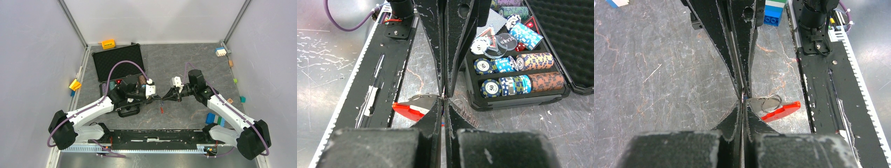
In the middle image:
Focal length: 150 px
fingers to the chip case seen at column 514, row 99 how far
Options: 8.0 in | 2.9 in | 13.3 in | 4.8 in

8.0 in

